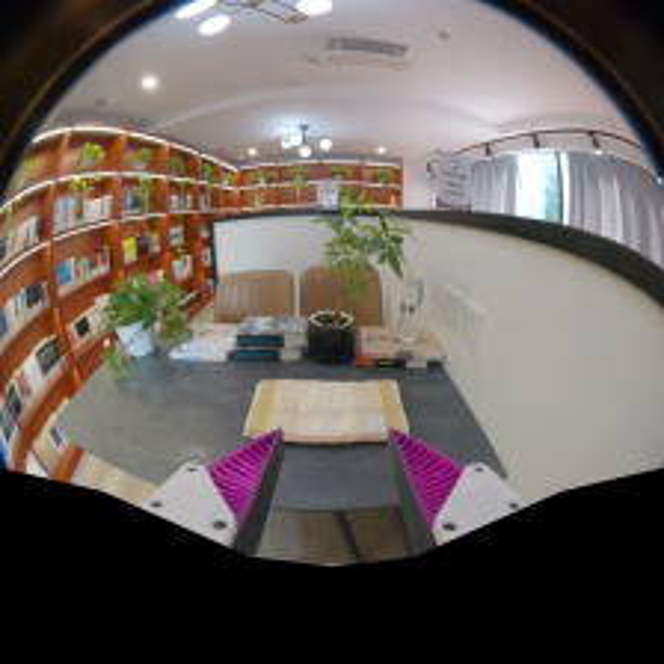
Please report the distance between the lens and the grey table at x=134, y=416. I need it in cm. Close to 48.6cm.
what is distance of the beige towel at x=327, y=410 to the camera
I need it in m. 0.549m, roughly.
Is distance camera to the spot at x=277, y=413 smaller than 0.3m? no
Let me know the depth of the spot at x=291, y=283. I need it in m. Estimated at 1.219m.
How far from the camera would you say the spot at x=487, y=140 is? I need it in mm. Depth: 2001mm.
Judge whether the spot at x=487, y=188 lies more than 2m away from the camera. yes
